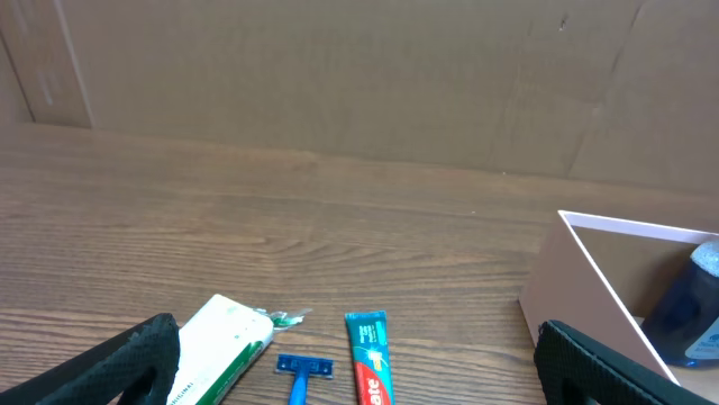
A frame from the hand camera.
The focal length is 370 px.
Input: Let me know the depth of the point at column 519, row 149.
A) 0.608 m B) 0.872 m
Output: A)
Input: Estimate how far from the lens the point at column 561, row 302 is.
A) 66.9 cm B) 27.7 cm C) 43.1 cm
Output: B)
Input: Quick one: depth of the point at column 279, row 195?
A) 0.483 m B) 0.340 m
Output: A)
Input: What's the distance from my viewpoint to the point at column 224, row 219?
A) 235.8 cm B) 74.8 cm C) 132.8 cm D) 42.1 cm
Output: D)
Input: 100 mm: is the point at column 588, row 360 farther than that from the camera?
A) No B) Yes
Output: A)
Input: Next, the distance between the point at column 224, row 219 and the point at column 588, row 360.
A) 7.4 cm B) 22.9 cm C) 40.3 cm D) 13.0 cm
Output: C)
